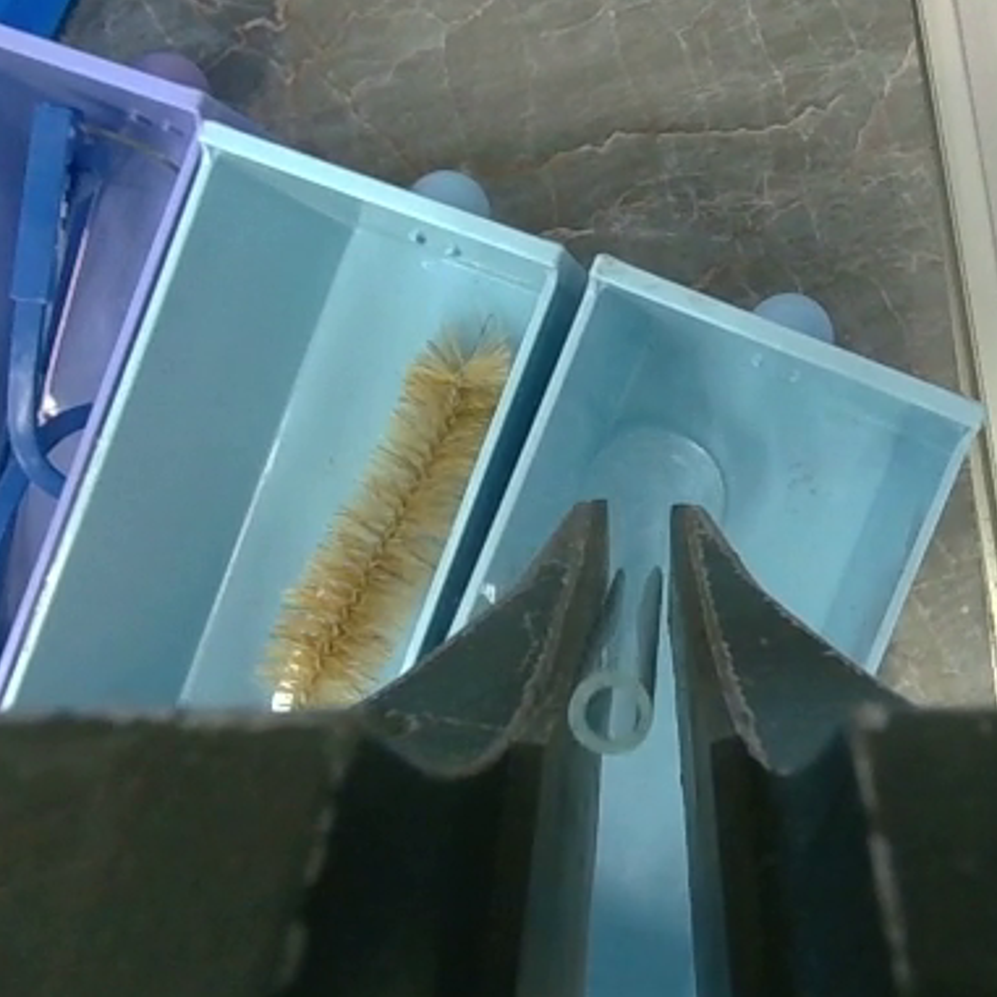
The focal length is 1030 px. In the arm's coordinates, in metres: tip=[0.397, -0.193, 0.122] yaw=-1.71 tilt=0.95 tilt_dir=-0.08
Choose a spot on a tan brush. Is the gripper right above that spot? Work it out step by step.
Tan brush: pixel (383, 516)
Where the gripper would land: (682, 505)
Gap right in the picture ≈ -0.066 m
Gap up in the picture ≈ -0.001 m
Picture right, in the arm's axes = (cos(yaw), sin(yaw)) = (cos(-1.71), sin(-1.71)) = (-0.139, -0.990)
Picture up, in the arm's axes = (-sin(yaw), cos(yaw)) = (0.990, -0.139)
Move = gap right · picture right + gap up · picture up = -0.066 · (-0.139, -0.990) + (-0.001) · (0.990, -0.139) = (0.008, 0.065) m
Target = tip + move = (0.397, -0.193) + (0.008, 0.065) = (0.405, -0.128) m
Distance to move = √(0.008² + 0.065²) = 0.065 m
Lined up (within 0.02 m)? 0.065 ≥ 0.02, so no
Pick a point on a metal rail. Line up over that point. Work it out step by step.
Metal rail: pixel (972, 150)
Where the gripper would land: (682, 505)
Gap right in the picture ≈ 0.075 m
Gap up in the picture ≈ 0.090 m
Picture right, in the arm's axes = (cos(yaw), sin(yaw)) = (cos(-1.71), sin(-1.71)) = (-0.139, -0.990)
Picture up, in the arm's axes = (-sin(yaw), cos(yaw)) = (0.990, -0.139)
Move = gap right · picture right + gap up · picture up = 0.075 · (-0.139, -0.990) + 0.090 · (0.990, -0.139) = (0.079, -0.087) m
Target = tip + move = (0.397, -0.193) + (0.079, -0.087) = (0.476, -0.280) m
Distance to move = √(0.079² + (-0.087)²) = 0.118 m
Already lined up (within 0.02 m)? 0.118 ≥ 0.02, so no
